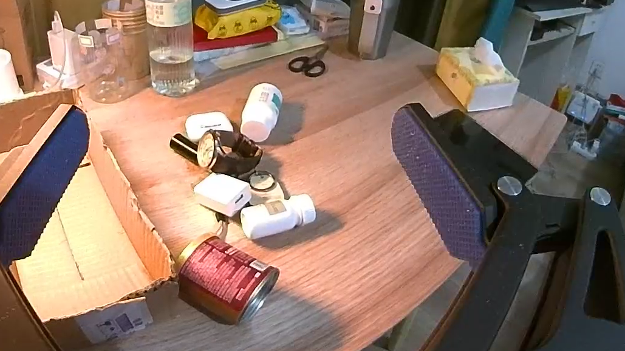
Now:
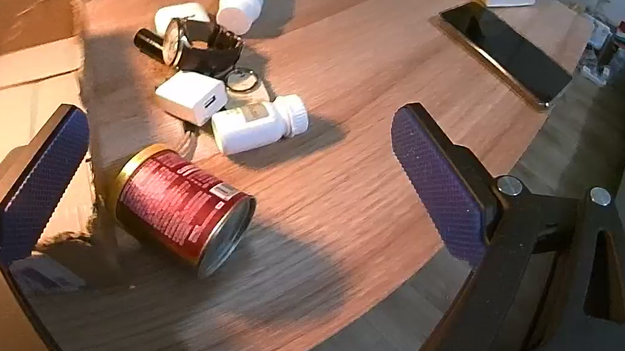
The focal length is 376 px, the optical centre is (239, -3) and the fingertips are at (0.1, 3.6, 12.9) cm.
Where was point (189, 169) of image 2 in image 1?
[232, 251]
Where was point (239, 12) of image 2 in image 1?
[259, 124]
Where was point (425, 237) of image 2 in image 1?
[405, 298]
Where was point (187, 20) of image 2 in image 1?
[217, 131]
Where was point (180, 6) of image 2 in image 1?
[207, 115]
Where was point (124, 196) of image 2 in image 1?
[184, 269]
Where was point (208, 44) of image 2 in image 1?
[232, 149]
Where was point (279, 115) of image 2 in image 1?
[293, 210]
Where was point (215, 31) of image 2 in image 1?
[239, 139]
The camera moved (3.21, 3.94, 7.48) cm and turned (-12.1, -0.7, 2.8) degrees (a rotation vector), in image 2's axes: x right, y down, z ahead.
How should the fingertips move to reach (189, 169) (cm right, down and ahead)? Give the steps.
Same point in image 1: (232, 251)
Lens distortion: too large to triangulate
Depth by eye: about 18.1 cm
Right of the camera: about -2.7 cm
Down from the camera: about 9.1 cm
Offset = (right, down, depth) - fingertips = (-2.7, 9.1, 18.1) - (0.1, 3.6, 12.9) = (-2.8, 5.5, 5.2) cm
Between the fingers? no
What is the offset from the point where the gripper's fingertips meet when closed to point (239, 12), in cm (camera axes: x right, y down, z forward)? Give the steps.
Same point in image 1: (259, 124)
Lens distortion: small
With the camera's turn undone = (259, 124) rotated by (12.1, 0.7, -2.8) degrees = (267, 39)
Disparity in x = 267 - 239 = 28 px
Pixels from centre = 267 - 239 = 28 px
Depth = (focal length * move right - pixels from centre * move ahead) / disparity = (376 * 3.21 - 28 * 7.48) / 28 = (1206.96 - 209.44) / 28 = 997.52 / 28 = 35.6 cm
Right of the camera = (x - centre x) * depth / focal length = (239 - 239) * 35.6 / 376 = 0.0 cm
Down from the camera = (y - centre y) * depth / focal length = (12 - (-3)) * 35.6 / 376 = 1.4 cm
Offset = (right, down, depth) - fingertips = (0.0, 1.4, 35.6) - (0.1, 3.6, 12.9) = (-0.1, -2.2, 22.7) cm
Between the fingers? no
